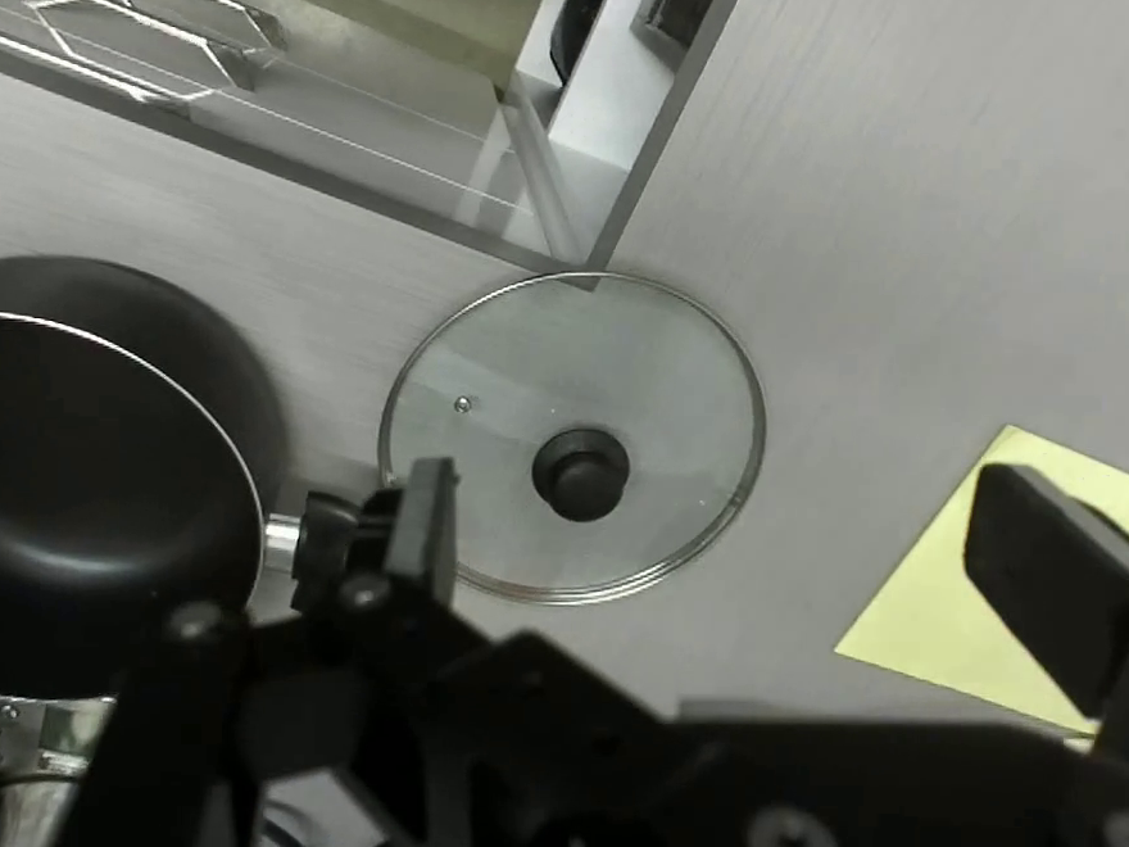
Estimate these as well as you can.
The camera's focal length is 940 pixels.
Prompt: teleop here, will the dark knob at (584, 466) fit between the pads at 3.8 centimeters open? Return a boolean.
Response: False

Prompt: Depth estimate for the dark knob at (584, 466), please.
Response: Approximately 57.1 centimeters.

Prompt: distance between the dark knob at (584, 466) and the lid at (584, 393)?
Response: Approximately 5.0 centimeters.

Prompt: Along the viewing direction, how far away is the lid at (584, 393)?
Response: Approximately 59.4 centimeters.

